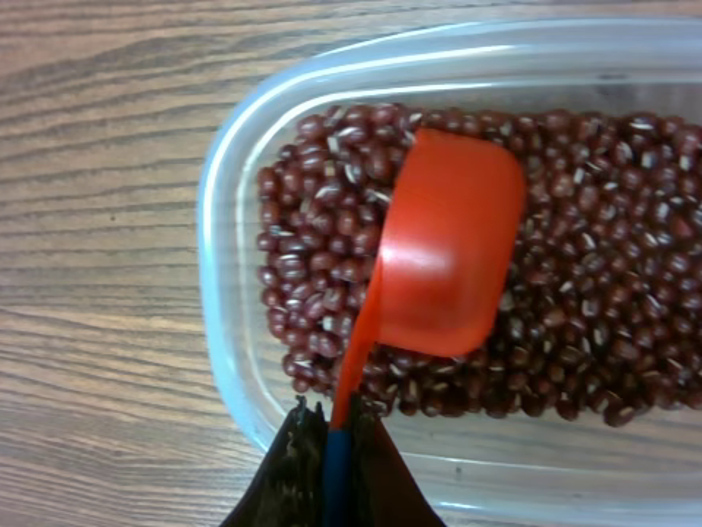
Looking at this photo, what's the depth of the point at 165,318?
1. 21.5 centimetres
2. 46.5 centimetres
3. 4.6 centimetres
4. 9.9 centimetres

1

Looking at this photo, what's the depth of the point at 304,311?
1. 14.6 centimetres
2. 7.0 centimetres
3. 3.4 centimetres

1

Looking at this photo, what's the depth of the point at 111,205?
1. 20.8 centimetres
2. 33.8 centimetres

1

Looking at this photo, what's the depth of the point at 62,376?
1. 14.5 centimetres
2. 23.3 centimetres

2

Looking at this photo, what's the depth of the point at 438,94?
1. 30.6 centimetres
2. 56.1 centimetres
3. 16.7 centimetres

3

